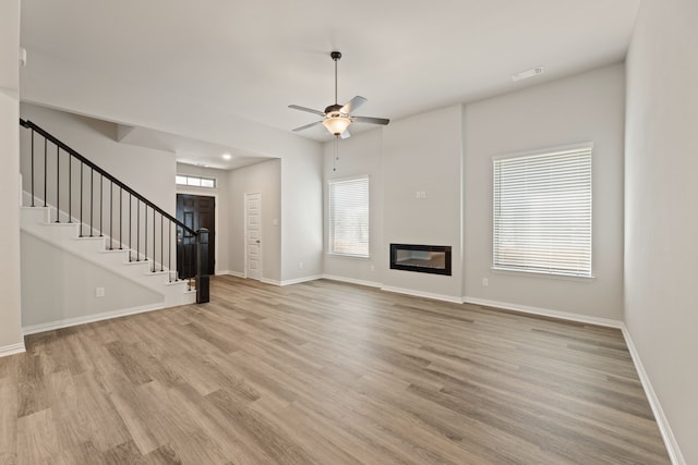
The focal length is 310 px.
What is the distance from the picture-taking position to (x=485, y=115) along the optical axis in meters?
4.95

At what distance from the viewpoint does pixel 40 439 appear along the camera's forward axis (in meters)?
1.87

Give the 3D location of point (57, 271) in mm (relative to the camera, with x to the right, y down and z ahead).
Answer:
(-3729, 502, 3902)

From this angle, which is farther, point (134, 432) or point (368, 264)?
point (368, 264)

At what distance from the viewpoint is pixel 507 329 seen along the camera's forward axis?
3840mm

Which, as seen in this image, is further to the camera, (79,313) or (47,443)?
(79,313)

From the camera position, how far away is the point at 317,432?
1.94 m

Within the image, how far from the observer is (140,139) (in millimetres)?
5273

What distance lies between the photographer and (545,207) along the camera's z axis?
14.4 ft

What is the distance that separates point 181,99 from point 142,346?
3.79 metres

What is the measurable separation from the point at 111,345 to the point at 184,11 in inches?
140

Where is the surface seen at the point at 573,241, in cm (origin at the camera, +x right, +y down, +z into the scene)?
(307, 12, 419)

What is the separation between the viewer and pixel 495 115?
15.9ft

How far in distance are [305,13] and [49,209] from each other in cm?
389

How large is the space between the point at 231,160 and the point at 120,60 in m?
3.13

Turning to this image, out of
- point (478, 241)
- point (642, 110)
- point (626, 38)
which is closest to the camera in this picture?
point (642, 110)

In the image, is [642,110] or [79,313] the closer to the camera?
[642,110]

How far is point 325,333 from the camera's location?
146 inches

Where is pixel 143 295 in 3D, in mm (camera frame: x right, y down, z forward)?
(-3128, 962, 4645)

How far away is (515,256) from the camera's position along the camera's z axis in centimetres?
471

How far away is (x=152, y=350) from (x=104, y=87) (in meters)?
3.62

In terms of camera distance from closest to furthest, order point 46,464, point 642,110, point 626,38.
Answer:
point 46,464, point 642,110, point 626,38

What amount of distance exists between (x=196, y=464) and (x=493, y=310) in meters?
4.27
